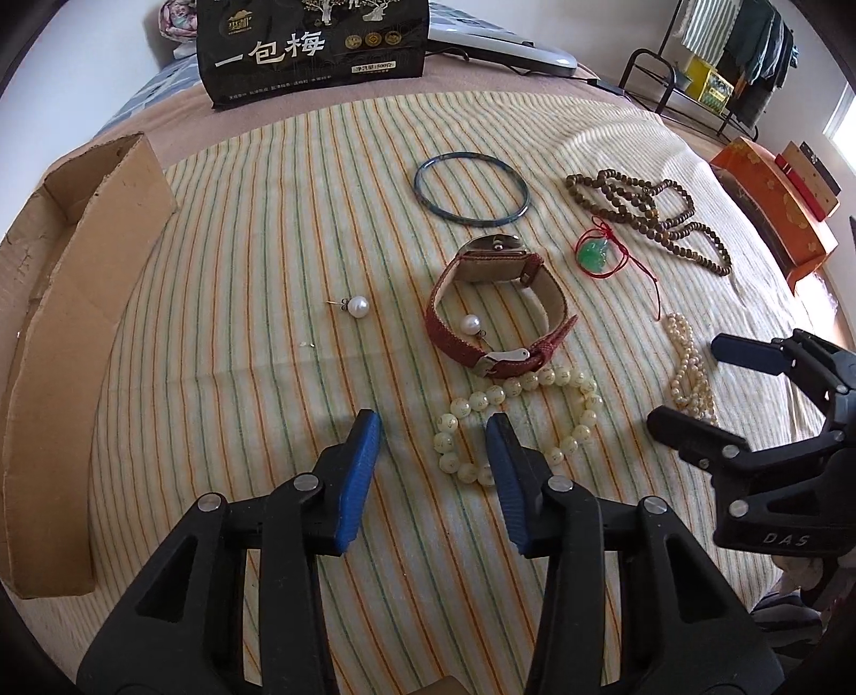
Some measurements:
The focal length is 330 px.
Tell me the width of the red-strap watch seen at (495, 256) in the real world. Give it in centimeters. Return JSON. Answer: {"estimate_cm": 5.4}
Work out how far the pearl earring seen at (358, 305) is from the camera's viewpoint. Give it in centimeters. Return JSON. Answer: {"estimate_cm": 13.1}
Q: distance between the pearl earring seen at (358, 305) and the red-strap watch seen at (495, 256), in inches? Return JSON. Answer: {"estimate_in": 2.4}
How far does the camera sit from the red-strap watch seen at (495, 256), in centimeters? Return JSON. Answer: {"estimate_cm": 13.4}
